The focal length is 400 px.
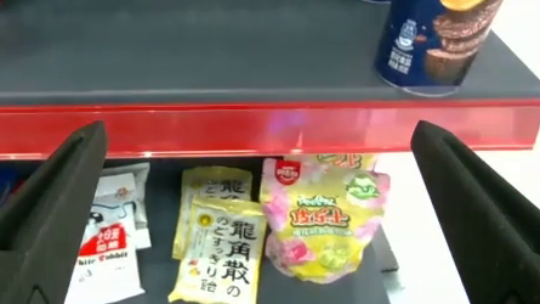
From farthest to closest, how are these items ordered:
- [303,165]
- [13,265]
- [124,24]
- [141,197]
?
[141,197] → [303,165] → [124,24] → [13,265]

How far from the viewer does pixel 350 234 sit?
2.018 ft

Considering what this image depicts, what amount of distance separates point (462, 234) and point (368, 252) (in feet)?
2.184

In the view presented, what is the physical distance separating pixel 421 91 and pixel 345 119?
0.061 metres

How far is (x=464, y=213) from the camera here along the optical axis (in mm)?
102

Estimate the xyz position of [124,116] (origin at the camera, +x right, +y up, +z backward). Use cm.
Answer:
(-10.6, 2.6, -27.7)

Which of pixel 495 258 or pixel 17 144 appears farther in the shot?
pixel 17 144

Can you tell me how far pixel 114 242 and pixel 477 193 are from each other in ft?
2.056

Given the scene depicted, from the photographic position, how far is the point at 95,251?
2.025 feet

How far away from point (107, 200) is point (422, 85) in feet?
1.805

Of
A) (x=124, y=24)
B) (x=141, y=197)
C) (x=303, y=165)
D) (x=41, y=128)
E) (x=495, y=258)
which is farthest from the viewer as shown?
(x=141, y=197)

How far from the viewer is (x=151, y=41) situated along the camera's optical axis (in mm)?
337

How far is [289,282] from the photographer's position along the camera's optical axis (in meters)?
0.669

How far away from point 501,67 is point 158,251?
55.8 cm

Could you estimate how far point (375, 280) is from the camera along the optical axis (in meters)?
0.703

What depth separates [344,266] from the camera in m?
0.667

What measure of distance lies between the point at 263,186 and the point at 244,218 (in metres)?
0.146

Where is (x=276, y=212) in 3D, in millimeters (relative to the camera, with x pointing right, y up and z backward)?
(7, -89, -595)

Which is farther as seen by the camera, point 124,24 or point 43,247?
point 124,24

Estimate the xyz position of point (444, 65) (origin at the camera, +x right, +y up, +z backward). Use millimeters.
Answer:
(123, 62, -294)

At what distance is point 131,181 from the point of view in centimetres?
69.1

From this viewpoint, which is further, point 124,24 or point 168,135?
point 124,24

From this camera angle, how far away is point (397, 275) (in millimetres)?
1254
